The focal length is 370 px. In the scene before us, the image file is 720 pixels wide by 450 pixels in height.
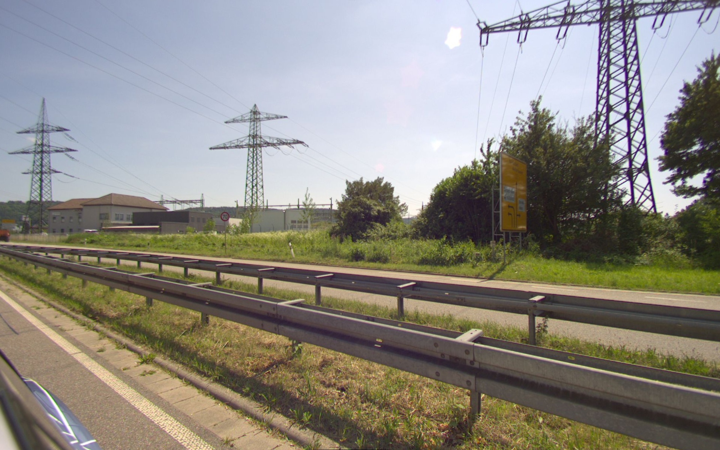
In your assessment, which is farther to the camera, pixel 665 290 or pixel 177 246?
pixel 177 246

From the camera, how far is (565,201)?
25.3 metres

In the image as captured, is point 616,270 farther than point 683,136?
No

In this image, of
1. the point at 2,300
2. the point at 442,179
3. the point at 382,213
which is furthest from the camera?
the point at 382,213

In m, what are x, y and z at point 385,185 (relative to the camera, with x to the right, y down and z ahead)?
(3.01, -3.60, 35.97)

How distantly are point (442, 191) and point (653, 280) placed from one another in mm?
15743

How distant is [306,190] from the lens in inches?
1483

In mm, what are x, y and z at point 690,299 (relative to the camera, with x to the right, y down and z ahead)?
(9020, 1974, 10036)

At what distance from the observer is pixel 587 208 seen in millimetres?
23826

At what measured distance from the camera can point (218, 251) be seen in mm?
30466

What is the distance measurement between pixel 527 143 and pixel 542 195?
10.6 feet

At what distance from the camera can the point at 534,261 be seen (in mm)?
16603

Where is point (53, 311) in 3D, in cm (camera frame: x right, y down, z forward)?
(-563, 160, 698)

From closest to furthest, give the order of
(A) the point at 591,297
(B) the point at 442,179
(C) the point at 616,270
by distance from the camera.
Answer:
(A) the point at 591,297, (C) the point at 616,270, (B) the point at 442,179

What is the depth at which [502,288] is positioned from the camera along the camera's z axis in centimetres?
1213

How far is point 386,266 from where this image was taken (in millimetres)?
18936

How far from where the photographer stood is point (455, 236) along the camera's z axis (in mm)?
24326

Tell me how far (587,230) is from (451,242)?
8380 mm

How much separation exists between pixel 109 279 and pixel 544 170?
2091 centimetres

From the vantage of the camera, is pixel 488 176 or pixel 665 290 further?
pixel 488 176

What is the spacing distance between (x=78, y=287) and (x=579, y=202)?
23.3m

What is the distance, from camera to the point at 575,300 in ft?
31.3

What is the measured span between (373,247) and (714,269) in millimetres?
16200
